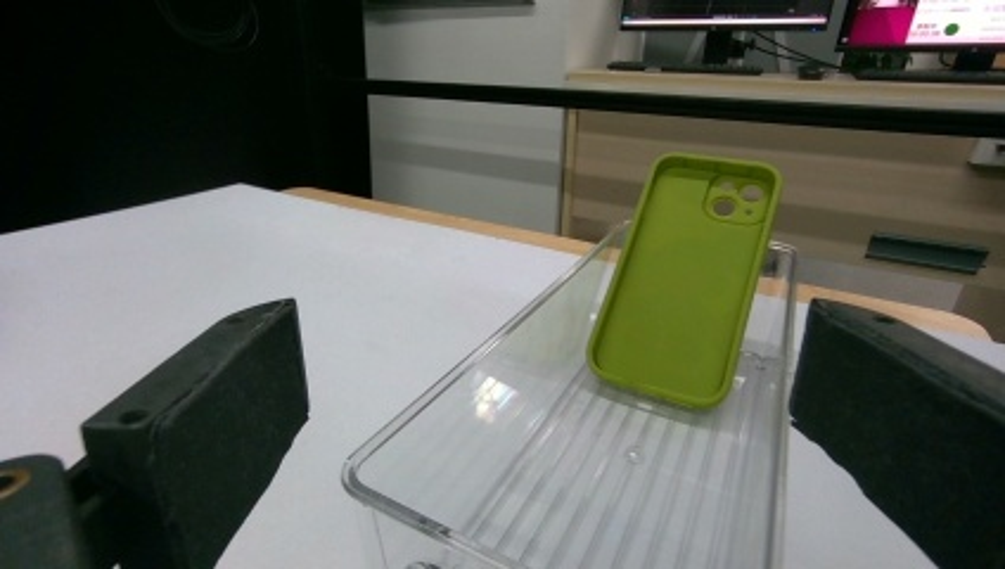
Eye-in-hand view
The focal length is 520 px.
the soft olive-green silicone phone case near [671, 321] span across (mm) = 73
depth reading for the soft olive-green silicone phone case near [671, 321] (mm) = 284
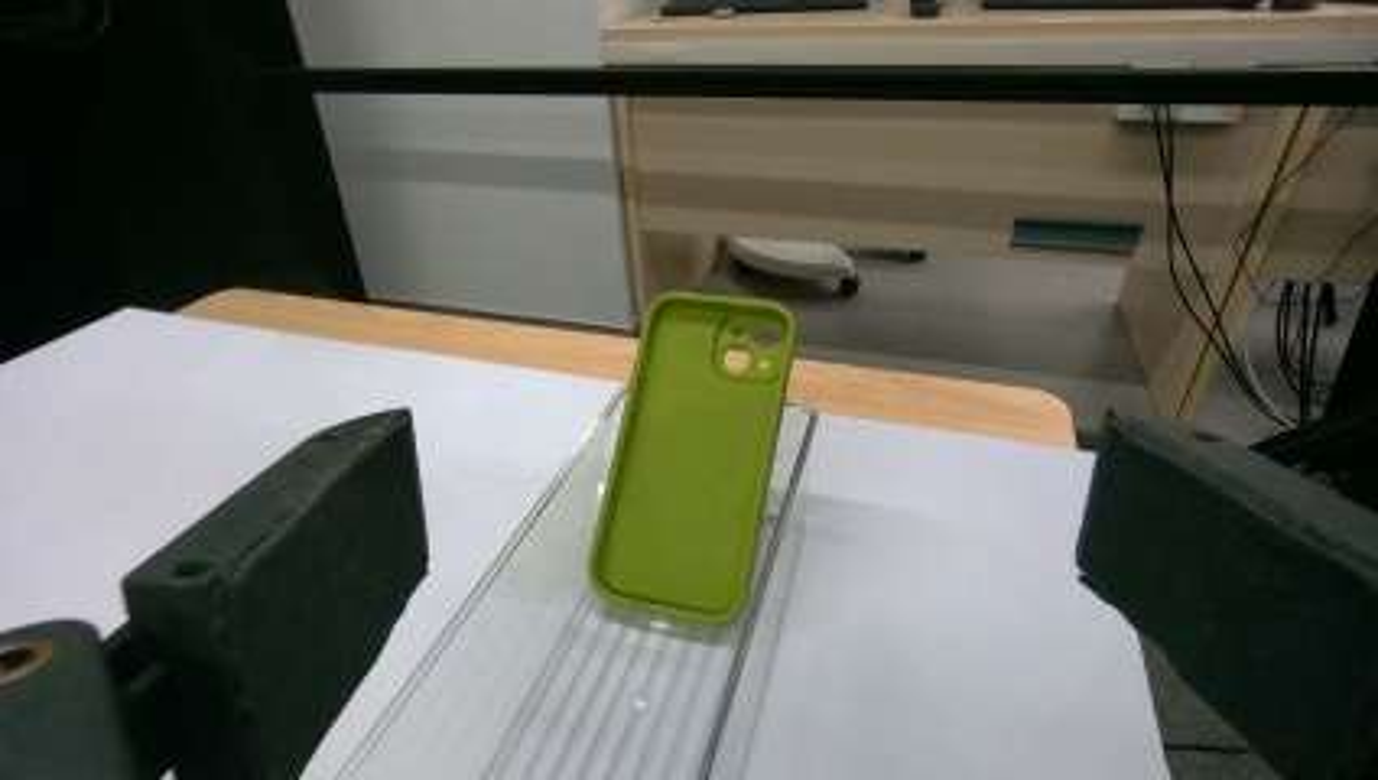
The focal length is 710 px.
depth reading for the soft olive-green silicone phone case near [671, 560] (mm) = 325
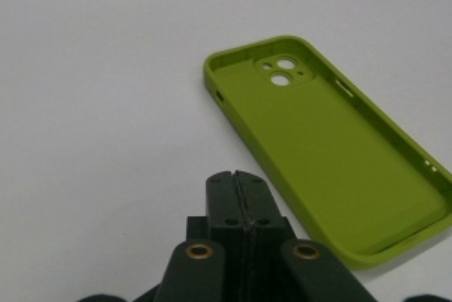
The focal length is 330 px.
depth reading for the soft olive-green silicone phone case near [373, 196] (mm) = 161
